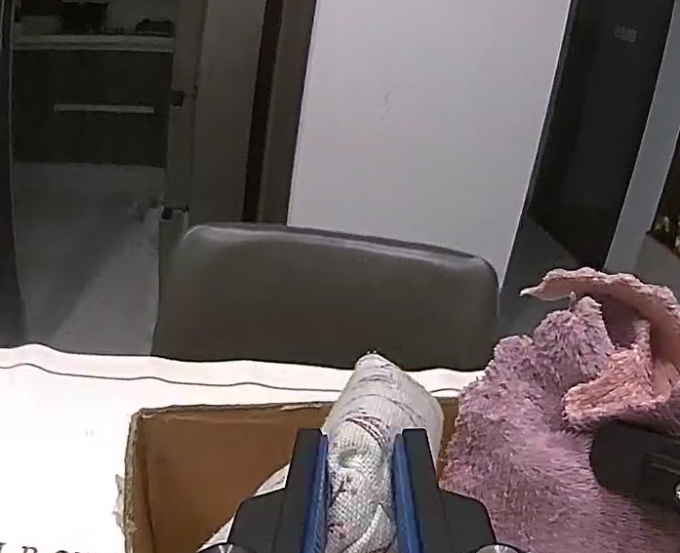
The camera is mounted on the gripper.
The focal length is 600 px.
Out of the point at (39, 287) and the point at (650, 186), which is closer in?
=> the point at (39, 287)
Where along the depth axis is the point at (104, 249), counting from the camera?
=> 2.34 m
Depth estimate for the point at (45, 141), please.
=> 3.01 m
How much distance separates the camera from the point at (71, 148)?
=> 3.05 m
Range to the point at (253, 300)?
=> 0.62 m
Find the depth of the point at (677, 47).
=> 2.23 m
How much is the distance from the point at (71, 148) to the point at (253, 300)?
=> 2.90 m
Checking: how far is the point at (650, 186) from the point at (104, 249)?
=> 2.39 m
